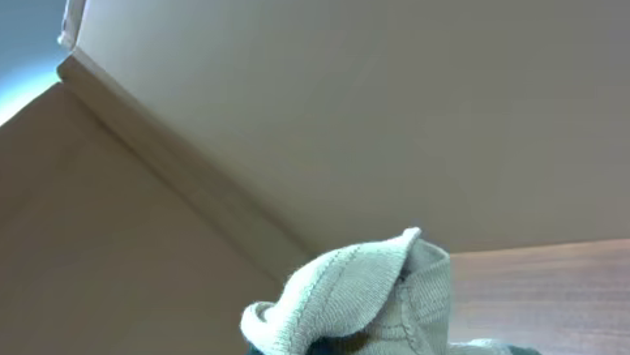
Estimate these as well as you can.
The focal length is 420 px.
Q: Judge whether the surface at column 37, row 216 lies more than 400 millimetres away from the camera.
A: Yep
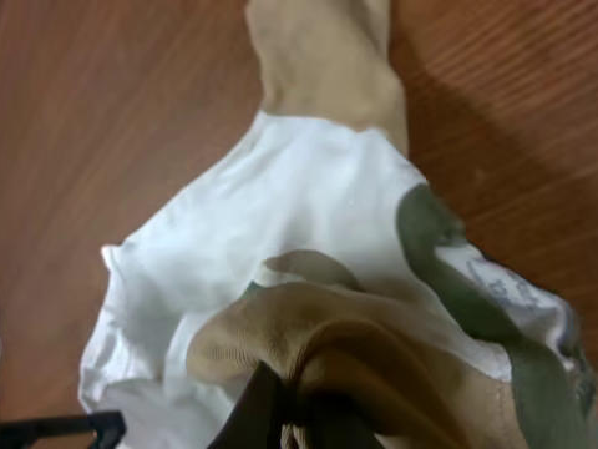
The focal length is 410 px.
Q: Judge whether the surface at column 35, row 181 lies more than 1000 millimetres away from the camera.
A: Nope
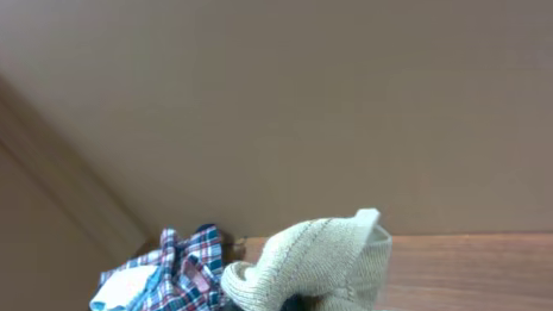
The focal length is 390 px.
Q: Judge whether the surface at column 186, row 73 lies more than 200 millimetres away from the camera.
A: Yep
